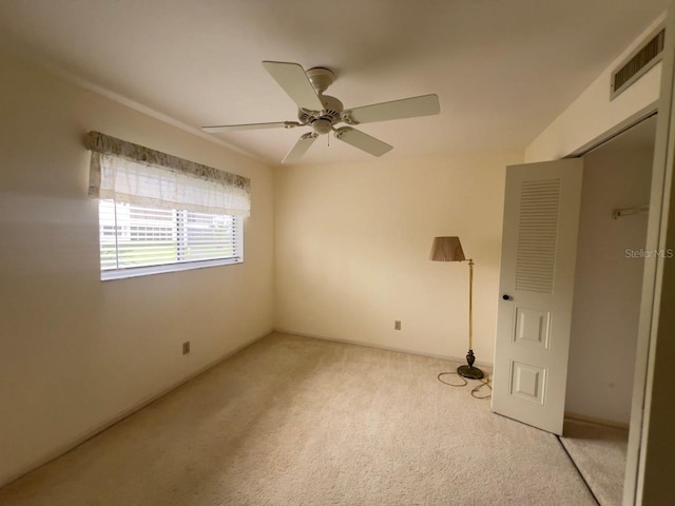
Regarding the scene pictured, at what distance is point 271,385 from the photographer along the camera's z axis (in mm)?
2648

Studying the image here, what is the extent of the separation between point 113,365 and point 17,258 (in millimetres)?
949

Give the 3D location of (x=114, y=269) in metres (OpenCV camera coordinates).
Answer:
(-1.68, 0.12, 2.10)

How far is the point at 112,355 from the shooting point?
2.05 meters

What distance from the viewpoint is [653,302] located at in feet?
2.55

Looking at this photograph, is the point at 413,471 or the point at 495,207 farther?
the point at 495,207

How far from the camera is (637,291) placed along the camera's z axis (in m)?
2.02

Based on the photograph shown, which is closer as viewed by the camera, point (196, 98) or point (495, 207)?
point (196, 98)

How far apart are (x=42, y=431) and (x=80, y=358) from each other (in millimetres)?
419

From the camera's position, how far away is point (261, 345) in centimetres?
358

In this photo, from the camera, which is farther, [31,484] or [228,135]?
[228,135]

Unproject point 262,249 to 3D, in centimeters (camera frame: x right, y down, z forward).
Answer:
(-100, -5, 372)

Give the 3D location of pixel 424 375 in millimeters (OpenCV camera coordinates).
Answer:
(896, 1265, 2877)

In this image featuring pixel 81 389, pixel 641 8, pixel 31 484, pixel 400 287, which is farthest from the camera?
pixel 400 287

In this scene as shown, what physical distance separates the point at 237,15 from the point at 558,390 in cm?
298

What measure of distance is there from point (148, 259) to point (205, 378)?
1268 millimetres

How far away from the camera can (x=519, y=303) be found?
214 centimetres

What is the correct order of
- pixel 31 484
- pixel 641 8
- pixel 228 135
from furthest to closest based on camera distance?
pixel 228 135 > pixel 31 484 > pixel 641 8

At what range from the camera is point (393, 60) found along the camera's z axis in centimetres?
149

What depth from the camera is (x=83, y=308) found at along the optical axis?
73.9 inches

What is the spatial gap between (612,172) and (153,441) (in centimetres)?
376

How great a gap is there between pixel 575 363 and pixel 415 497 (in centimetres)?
166

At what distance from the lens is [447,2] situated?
1116mm
